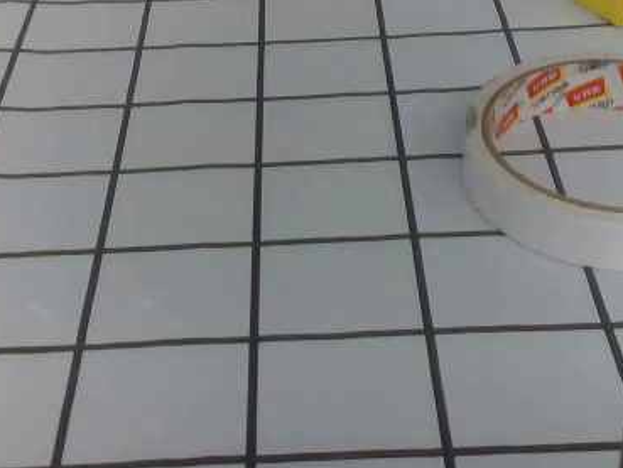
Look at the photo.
> For this photo, is the tape roll located at <620, 159> or the spot at <449, 321> closer to the camera?
Going with the spot at <449, 321>.
> How far off is the spot at <449, 321> from the spot at <146, 76> (cm)?
About 17.9 cm apart.
> Distance of the spot at <71, 100> from the lens (cm)?
That's 39.8 cm.
> Say the depth of the spot at <146, 76>. Answer in cm.
Close to 41.0 cm.
